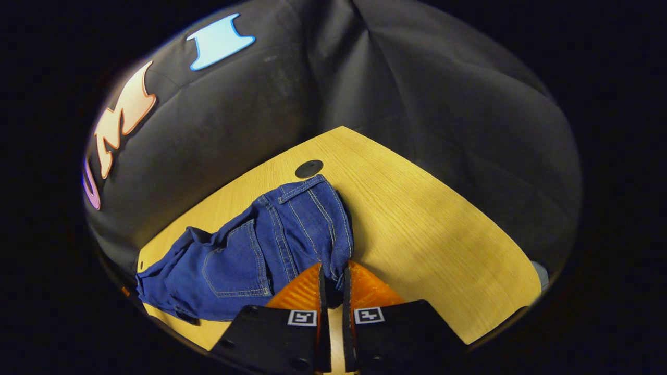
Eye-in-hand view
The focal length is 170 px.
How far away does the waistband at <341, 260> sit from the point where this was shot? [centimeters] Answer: Somewhere near 13.4 cm.
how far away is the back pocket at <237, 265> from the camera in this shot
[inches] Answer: It's roughly 6.5 in from the lens.
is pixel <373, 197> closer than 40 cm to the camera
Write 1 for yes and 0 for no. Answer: 1
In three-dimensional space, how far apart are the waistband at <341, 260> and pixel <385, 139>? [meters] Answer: I get 0.544 m.
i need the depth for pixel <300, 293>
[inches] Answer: The camera is 3.5 in from pixel <300, 293>.
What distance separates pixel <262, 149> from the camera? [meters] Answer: 0.407 m, roughly.
